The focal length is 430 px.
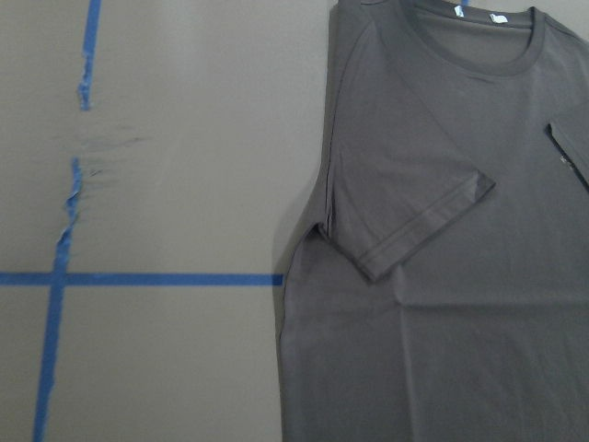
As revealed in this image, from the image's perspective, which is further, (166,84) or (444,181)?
(444,181)

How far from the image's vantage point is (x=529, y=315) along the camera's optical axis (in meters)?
0.393

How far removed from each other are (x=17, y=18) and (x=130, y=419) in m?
0.349

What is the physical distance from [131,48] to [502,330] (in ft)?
1.377

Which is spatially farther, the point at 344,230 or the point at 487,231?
the point at 487,231

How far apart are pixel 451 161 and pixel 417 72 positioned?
0.352ft

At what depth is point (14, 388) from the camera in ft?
0.942

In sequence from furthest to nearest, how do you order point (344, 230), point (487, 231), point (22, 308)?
1. point (487, 231)
2. point (344, 230)
3. point (22, 308)

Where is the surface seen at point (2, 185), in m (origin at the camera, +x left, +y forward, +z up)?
(0.224, 0.326, 0.029)

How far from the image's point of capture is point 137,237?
337mm

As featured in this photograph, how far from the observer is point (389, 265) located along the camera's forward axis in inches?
14.79

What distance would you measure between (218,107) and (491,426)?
36.1 centimetres

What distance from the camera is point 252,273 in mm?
348

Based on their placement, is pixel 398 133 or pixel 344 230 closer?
pixel 344 230

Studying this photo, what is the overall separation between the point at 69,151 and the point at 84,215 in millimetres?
57

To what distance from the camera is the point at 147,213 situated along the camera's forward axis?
34.5 cm

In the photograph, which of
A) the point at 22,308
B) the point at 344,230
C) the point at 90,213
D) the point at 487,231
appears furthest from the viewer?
the point at 487,231

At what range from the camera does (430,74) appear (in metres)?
0.461

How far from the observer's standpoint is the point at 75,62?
37.3cm

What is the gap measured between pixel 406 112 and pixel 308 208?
6.03 inches

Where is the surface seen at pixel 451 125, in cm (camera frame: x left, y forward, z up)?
(-16.2, 44.4, 10.1)

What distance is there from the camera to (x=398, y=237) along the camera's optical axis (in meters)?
0.387

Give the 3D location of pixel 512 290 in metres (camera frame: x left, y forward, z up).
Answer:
(-0.201, 0.397, -0.062)
